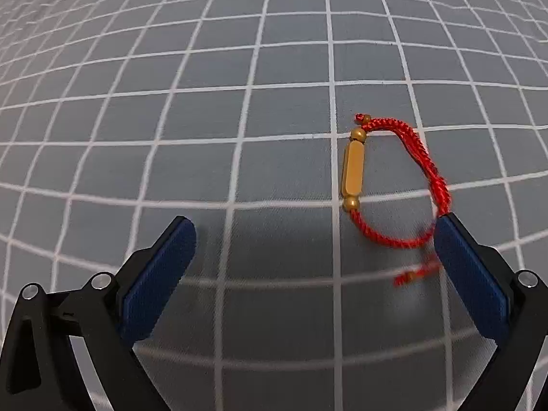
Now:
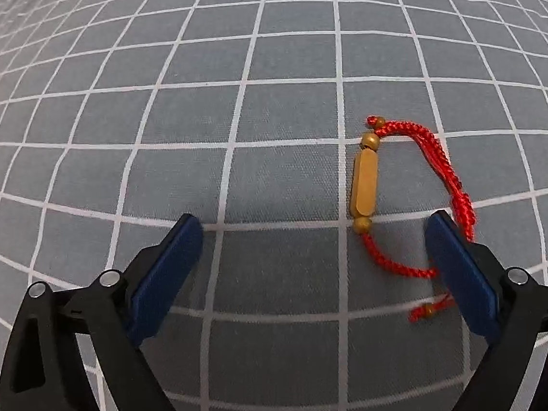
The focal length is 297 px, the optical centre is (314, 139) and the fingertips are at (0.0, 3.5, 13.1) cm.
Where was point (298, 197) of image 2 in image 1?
[297, 182]
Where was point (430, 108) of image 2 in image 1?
[411, 107]
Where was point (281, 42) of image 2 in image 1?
[281, 51]
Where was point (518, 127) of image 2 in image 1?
[492, 122]
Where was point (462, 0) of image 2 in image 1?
[446, 8]
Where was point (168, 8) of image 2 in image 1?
[177, 20]
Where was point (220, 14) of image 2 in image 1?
[225, 25]
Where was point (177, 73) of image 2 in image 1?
[189, 79]
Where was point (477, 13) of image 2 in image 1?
[459, 20]
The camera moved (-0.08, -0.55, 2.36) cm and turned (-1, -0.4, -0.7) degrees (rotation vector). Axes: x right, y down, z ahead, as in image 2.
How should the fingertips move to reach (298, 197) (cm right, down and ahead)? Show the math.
In image 1: (297, 182)
Lens distortion: too large to triangulate
Depth by eye: about 11.7 cm
Right of the camera = (x - centre x) * depth / focal length = (298 - 314) * 11.7 / 297 = -0.6 cm
Down from the camera = (y - centre y) * depth / focal length = (197 - 139) * 11.7 / 297 = 2.3 cm
Offset = (right, down, depth) - fingertips = (-0.6, 2.3, 11.7) - (0.0, 3.5, 13.1) = (-0.6, -1.2, -1.4) cm
Between the fingers? maybe
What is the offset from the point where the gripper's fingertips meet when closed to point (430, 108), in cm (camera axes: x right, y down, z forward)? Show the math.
In image 1: (411, 107)
Lens distortion: too large to triangulate
Depth by eye: about 14.3 cm
Right of the camera: about 5.9 cm
Down from the camera: about -1.6 cm
Offset = (right, down, depth) - fingertips = (5.9, -1.6, 14.3) - (0.0, 3.5, 13.1) = (5.9, -5.1, 1.2) cm
Between the fingers? no
